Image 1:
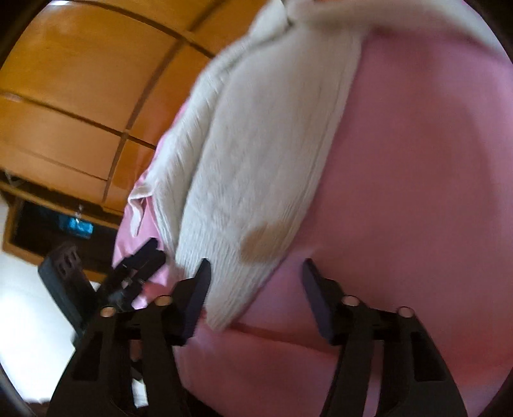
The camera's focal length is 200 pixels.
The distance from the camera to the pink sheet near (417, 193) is 77 mm.
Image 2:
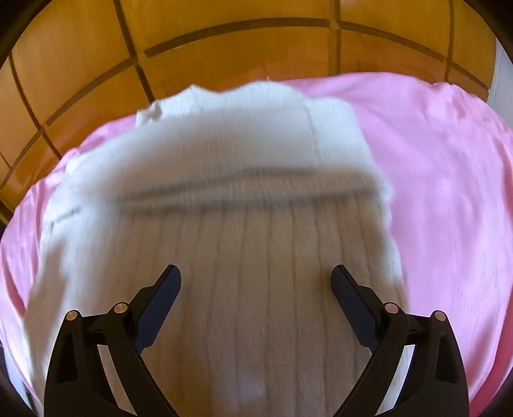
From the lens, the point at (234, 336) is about 108 mm away.
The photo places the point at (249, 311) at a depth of 116 mm.
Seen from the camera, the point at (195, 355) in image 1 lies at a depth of 172 mm.
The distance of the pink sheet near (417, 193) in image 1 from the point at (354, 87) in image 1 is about 93 mm.
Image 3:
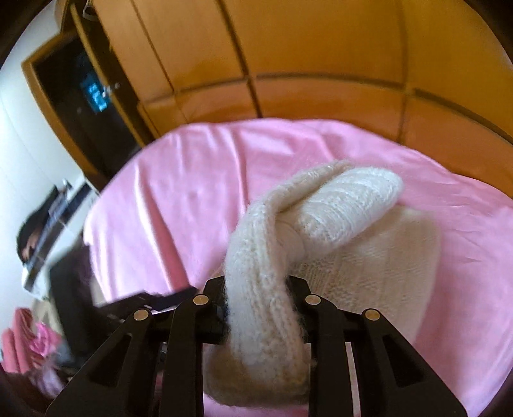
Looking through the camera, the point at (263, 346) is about 65 mm away.
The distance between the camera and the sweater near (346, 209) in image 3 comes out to 139 mm.
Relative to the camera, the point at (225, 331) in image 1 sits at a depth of 150 mm.
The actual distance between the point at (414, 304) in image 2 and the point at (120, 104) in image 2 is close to 568 mm.
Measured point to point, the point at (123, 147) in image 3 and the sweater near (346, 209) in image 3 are 2814 mm apart.
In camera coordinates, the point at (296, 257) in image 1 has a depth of 122 mm.
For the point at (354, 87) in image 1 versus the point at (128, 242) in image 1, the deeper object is the point at (128, 242) in image 1.
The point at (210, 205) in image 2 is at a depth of 156 mm.
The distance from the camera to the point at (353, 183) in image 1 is 106 mm.
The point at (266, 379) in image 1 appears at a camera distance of 110 mm.
